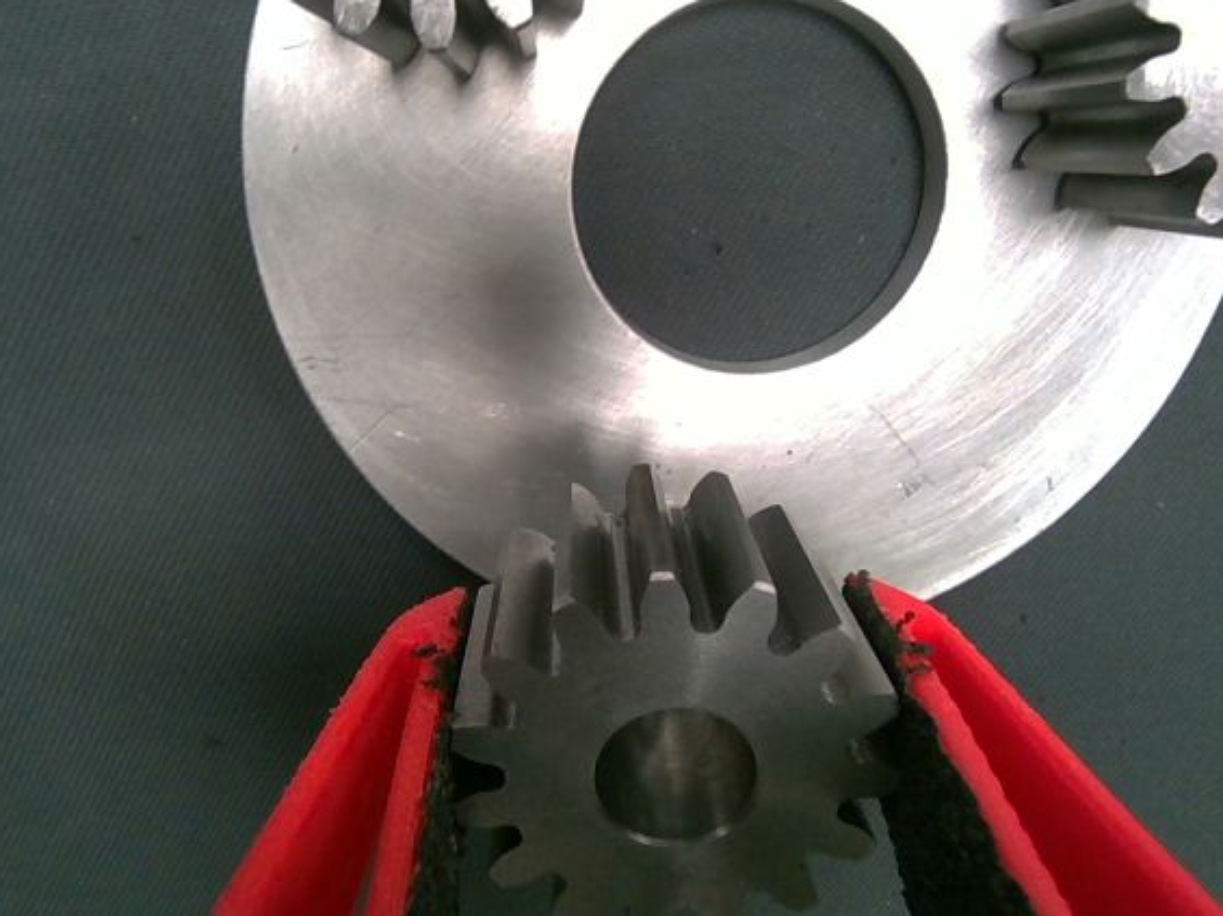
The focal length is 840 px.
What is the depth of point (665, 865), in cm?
7.9
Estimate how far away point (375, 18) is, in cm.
8.1
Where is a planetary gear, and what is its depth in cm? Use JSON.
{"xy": [676, 694], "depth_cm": 7.4}
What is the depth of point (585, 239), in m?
0.119
